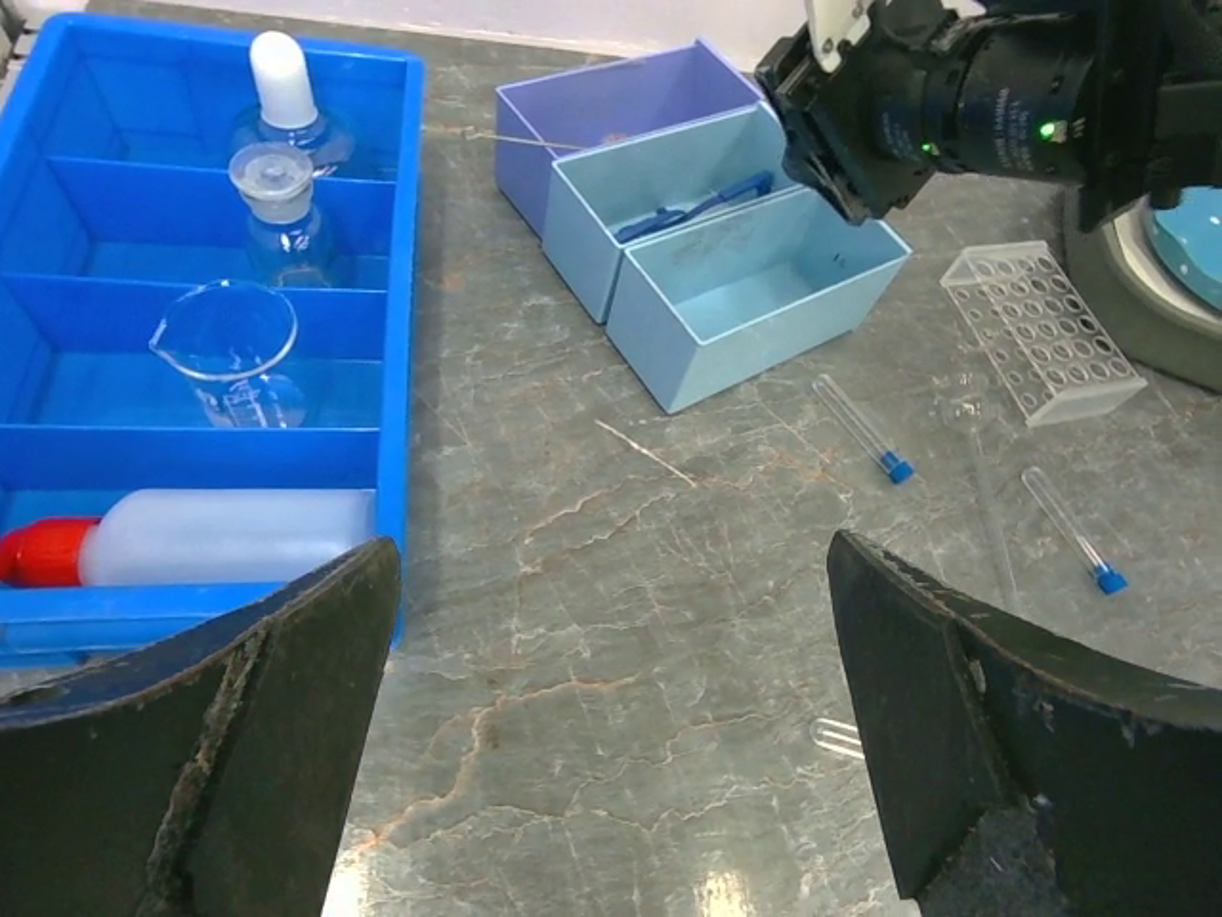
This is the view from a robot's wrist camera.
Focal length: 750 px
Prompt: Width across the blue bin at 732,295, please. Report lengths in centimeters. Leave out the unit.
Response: 9.8

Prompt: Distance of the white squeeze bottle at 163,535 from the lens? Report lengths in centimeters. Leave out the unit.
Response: 30.3

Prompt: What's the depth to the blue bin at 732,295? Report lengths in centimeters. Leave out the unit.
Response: 50.5

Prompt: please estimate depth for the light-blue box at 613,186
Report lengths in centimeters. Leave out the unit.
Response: 48.4

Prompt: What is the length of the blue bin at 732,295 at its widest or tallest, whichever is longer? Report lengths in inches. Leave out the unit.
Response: 7.1

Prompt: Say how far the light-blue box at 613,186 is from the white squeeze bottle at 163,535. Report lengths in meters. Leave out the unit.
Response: 0.331

